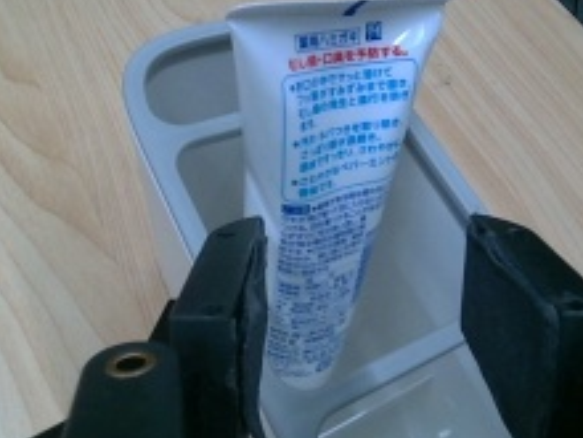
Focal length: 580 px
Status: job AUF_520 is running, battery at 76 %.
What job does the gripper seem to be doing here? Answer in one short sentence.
It seems to be putting a toothpaste tube into a holder or taking it out.
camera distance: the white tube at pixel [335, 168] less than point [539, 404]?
No.
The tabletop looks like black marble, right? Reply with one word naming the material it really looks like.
Wood
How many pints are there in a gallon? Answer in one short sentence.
There are eight pints in a gallon.
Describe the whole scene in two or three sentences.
A white toothpaste tube with blue and red Japanese text stands in a grey holder with several compartments. The holder sits on a light surface with a wood grain. Two black gripper fingers reach in from the bottom of the view, one on each side of the tube.
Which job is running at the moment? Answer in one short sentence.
The job running is AUF_520.
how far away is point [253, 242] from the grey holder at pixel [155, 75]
About 0.089 meters.
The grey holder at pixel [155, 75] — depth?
About 0.164 meters.
